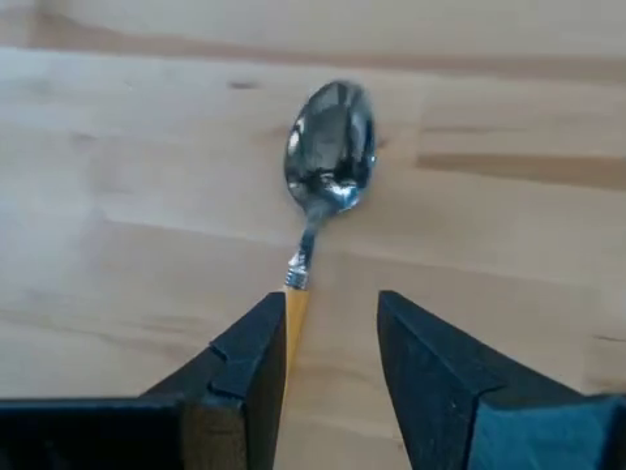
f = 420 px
whats the distance to the spoon at <330, 148> from the gripper fingers
Reply in plain English.
About 11.0 cm straight-line.
